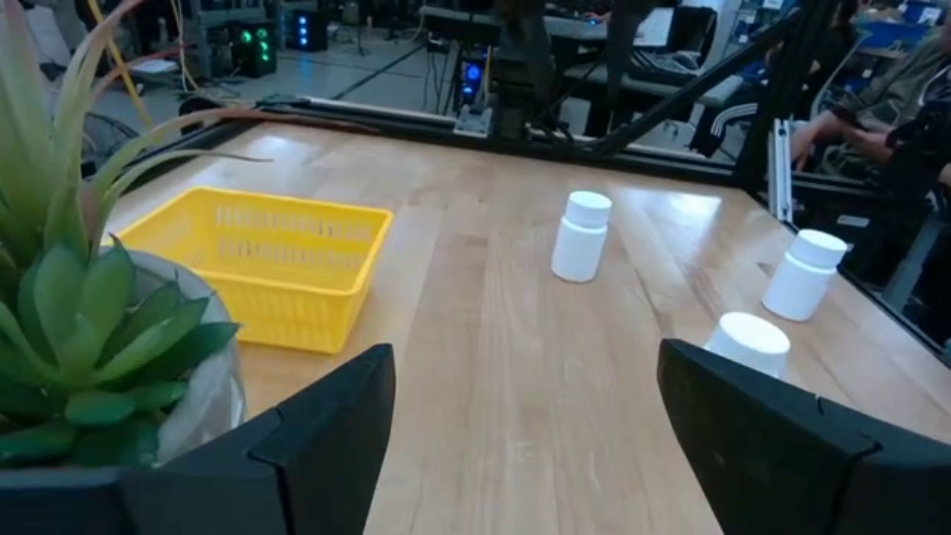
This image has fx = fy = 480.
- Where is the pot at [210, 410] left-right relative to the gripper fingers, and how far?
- 2.8 inches to the left.
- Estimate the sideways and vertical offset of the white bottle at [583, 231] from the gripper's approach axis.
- 2.9 inches to the right / 1.8 inches down.
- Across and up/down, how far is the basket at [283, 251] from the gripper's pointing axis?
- 6.4 inches to the left / 2.2 inches down.
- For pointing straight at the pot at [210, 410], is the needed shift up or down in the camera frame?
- Down.
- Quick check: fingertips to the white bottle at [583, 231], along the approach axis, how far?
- 11.2 inches.
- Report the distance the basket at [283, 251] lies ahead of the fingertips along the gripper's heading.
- 10.0 inches.
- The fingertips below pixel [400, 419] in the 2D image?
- No.
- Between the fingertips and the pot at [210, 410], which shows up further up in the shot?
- The fingertips.
